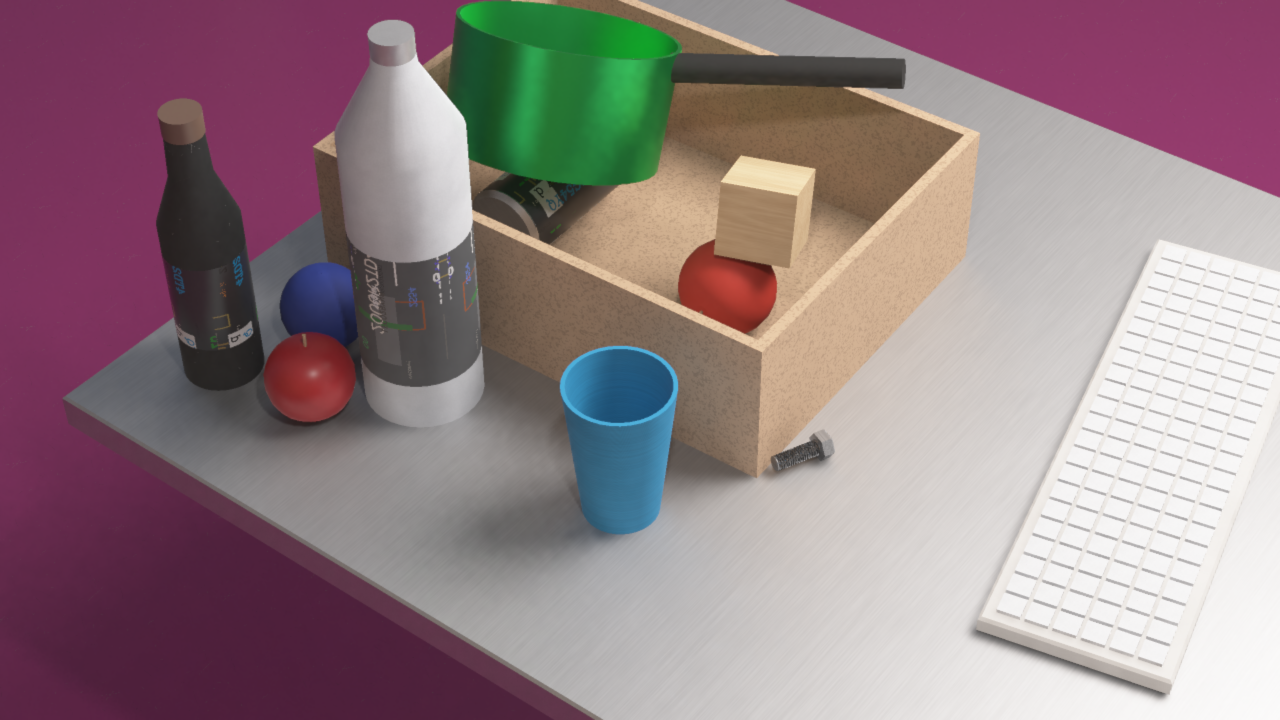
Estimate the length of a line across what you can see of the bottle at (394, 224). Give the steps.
True span: about 8.6 cm
Opposite edges: (345, 229), (472, 217)
Span in pixels = sqrt((472 - 345)^2 + (229 - 217)^2) = 128 px
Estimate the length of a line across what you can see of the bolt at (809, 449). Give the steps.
True span: about 4.6 cm
Opposite edges: (772, 464), (832, 440)
Span in pixels = sqrt((832 - 772)^2 + (464 - 440)^2) = 65 px
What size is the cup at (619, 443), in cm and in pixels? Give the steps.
True span: about 13.0 cm
Opposite edges: (619, 346), (619, 533)
Span in pixels = 533 - 346 = 187 px
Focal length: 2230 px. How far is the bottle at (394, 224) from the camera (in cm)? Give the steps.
Distance from the camera = focal length * true span / span in pixels = 2230 * 8.6 / 128 = 149.8 cm
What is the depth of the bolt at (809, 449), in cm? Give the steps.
Distance from the camera = focal length * true span / span in pixels = 2230 * 4.6 / 65 = 157.8 cm
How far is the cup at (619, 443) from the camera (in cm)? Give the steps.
Distance from the camera = focal length * true span / span in pixels = 2230 * 13.0 / 187 = 155.0 cm
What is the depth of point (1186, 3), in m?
3.125
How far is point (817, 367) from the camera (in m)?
1.589
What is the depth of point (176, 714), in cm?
220.0
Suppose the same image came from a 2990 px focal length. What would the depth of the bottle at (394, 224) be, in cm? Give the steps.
Distance from the camera = focal length * true span / span in pixels = 2990 * 8.6 / 128 = 200.9 cm
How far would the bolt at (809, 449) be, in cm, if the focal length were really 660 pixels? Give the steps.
Distance from the camera = focal length * true span / span in pixels = 660 * 4.6 / 65 = 46.7 cm
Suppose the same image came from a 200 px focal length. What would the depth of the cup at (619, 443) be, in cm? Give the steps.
Distance from the camera = focal length * true span / span in pixels = 200 * 13.0 / 187 = 13.9 cm
